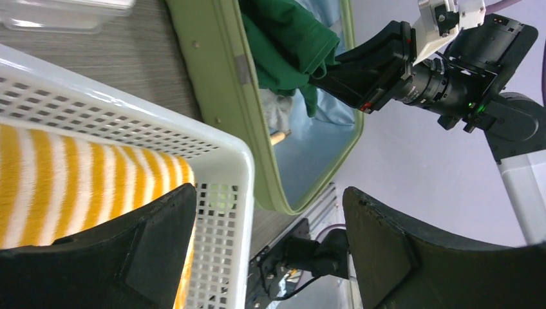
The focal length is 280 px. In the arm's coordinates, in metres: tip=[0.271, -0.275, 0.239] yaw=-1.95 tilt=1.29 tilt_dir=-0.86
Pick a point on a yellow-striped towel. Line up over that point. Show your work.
Yellow-striped towel: at (76, 181)
Where the gripper would land: (134, 191)
Error right in the image ≈ -0.040 m
Error up in the image ≈ 0.006 m
Image right, in the arm's axes = (cos(yaw), sin(yaw)) = (cos(-1.95), sin(-1.95)) = (-0.370, -0.929)
Image up, in the arm's axes = (-sin(yaw), cos(yaw)) = (0.929, -0.370)
Move = error right × image right + error up × image up = -0.040 × (-0.370, -0.929) + 0.006 × (0.929, -0.370) = (0.020, 0.035) m
New position = tip + move = (0.271, -0.275) + (0.020, 0.035) = (0.291, -0.240) m
Length of the move = √(0.020² + 0.035²) = 0.040 m
Lined up before the move (within 0.02 m)? 0.040 ≥ 0.02, so no
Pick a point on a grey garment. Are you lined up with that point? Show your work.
Grey garment: at (277, 105)
Where the gripper would land: (134, 191)
Error right in the image ≈ 0.273 m
Error up in the image ≈ 0.152 m
Image right, in the arm's axes = (cos(yaw), sin(yaw)) = (cos(-1.95), sin(-1.95)) = (-0.370, -0.929)
Image up, in the arm's axes = (-sin(yaw), cos(yaw)) = (0.929, -0.370)
Move = error right × image right + error up × image up = 0.273 × (-0.370, -0.929) + 0.152 × (0.929, -0.370) = (0.040, -0.310) m
New position = tip + move = (0.271, -0.275) + (0.040, -0.310) = (0.311, -0.585) m
Length of the move = √(0.040² + (-0.310)²) = 0.313 m
Lined up (within 0.02 m)? 0.313 ≥ 0.02, so no
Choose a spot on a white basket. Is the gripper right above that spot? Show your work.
White basket: at (51, 98)
Where the gripper would land: (134, 191)
Error right in the image ≈ -0.057 m
Error up in the image ≈ 0.059 m
Image right, in the arm's axes = (cos(yaw), sin(yaw)) = (cos(-1.95), sin(-1.95)) = (-0.370, -0.929)
Image up, in the arm's axes = (-sin(yaw), cos(yaw)) = (0.929, -0.370)
Move = error right × image right + error up × image up = -0.057 × (-0.370, -0.929) + 0.059 × (0.929, -0.370) = (0.076, 0.031) m
New position = tip + move = (0.271, -0.275) + (0.076, 0.031) = (0.347, -0.244) m
Length of the move = √(0.076² + 0.031²) = 0.082 m
Lined up (within 0.02 m)? 0.082 ≥ 0.02, so no
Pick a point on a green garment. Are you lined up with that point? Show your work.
Green garment: at (292, 42)
Where the gripper would land: (134, 191)
Error right in the image ≈ 0.134 m
Error up in the image ≈ 0.170 m
Image right, in the arm's axes = (cos(yaw), sin(yaw)) = (cos(-1.95), sin(-1.95)) = (-0.370, -0.929)
Image up, in the arm's axes = (-sin(yaw), cos(yaw)) = (0.929, -0.370)
Move = error right × image right + error up × image up = 0.134 × (-0.370, -0.929) + 0.170 × (0.929, -0.370) = (0.108, -0.187) m
New position = tip + move = (0.271, -0.275) + (0.108, -0.187) = (0.379, -0.462) m
Length of the move = √(0.108² + (-0.187)²) = 0.216 m
Lined up (within 0.02 m)? 0.216 ≥ 0.02, so no
